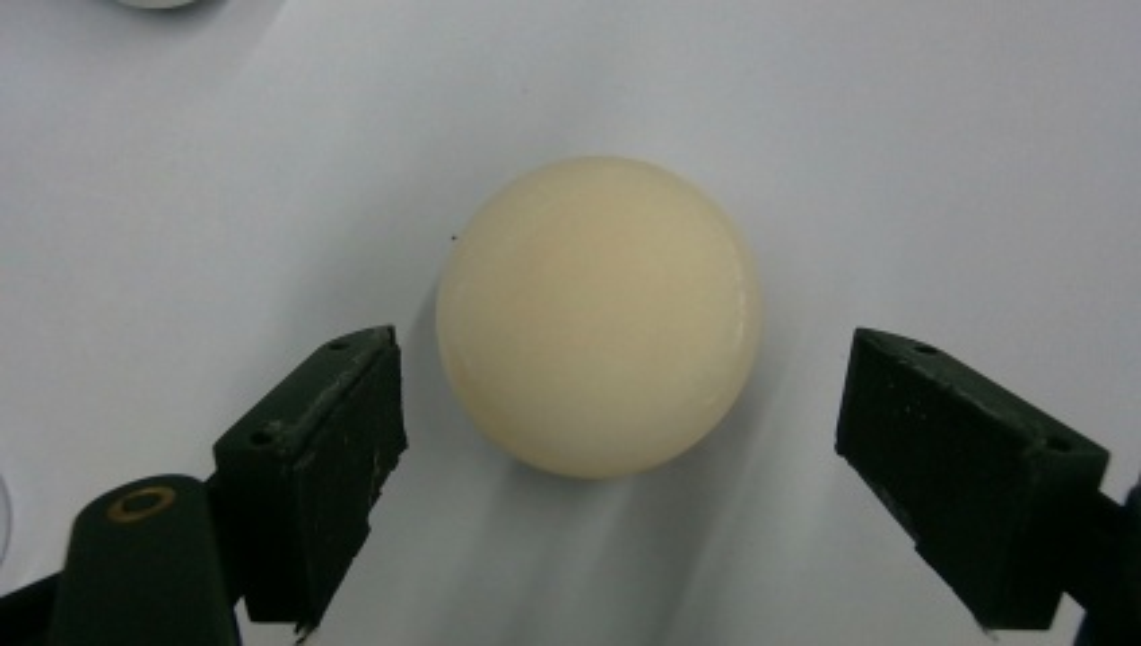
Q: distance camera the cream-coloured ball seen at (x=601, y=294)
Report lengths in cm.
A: 11.2 cm
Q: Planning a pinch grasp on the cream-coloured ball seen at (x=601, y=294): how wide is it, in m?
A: 0.066 m
